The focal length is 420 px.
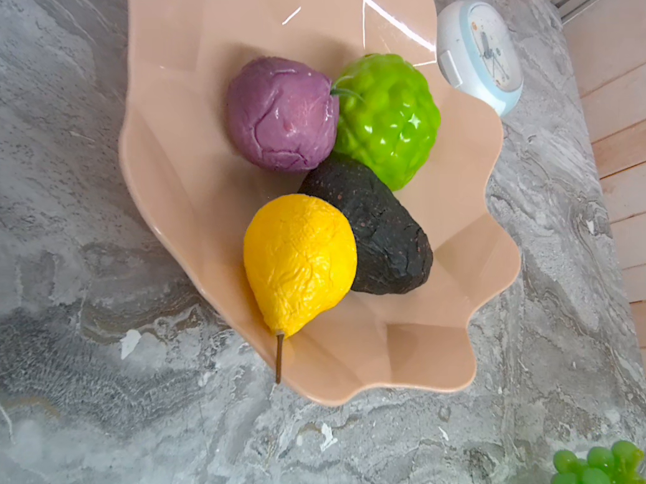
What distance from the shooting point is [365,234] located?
0.219 m

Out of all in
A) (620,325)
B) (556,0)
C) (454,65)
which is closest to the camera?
(454,65)

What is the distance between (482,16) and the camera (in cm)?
41.0

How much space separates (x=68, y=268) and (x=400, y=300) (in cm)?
17.7

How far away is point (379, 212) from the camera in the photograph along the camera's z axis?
22.2 centimetres

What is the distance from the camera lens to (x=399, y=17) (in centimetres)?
28.6

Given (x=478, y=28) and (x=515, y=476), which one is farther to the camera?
(x=478, y=28)

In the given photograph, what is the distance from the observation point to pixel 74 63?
21.5 centimetres

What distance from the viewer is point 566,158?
52.7 centimetres

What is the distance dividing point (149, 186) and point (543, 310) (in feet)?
1.282

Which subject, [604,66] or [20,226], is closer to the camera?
[20,226]

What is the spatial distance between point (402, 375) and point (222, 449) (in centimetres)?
9.7

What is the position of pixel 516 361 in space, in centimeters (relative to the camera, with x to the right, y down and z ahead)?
(17.6, 10.3, 36.1)

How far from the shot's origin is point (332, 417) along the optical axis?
242 millimetres

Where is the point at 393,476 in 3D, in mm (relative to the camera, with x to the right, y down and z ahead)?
(46, 142, 255)

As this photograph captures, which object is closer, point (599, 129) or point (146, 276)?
point (146, 276)

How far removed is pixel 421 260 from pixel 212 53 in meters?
0.150

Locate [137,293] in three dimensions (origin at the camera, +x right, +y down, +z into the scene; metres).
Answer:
(-0.086, 0.024, 0.202)

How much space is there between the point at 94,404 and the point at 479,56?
0.398m

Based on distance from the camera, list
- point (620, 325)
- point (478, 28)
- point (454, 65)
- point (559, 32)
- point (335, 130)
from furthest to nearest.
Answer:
1. point (559, 32)
2. point (620, 325)
3. point (478, 28)
4. point (454, 65)
5. point (335, 130)

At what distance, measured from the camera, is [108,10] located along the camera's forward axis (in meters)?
0.233

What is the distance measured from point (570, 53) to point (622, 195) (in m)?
0.230

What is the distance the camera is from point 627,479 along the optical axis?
0.279 m
